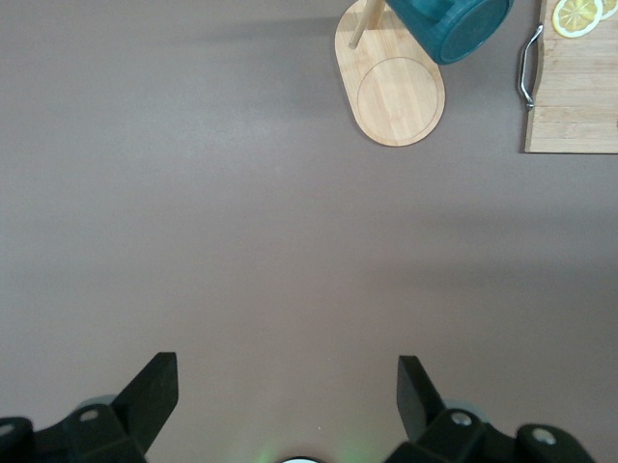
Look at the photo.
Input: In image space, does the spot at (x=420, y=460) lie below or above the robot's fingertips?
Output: In the picture, the spot at (x=420, y=460) is below the robot's fingertips.
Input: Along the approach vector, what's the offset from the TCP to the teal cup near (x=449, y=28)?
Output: Approx. 16.0 cm.
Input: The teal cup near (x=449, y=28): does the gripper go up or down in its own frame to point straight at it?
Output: The gripper should go up.
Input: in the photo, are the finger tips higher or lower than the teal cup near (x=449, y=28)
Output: The finger tips are lower in the photo.
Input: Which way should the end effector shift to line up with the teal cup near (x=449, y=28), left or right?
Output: The answer is right.
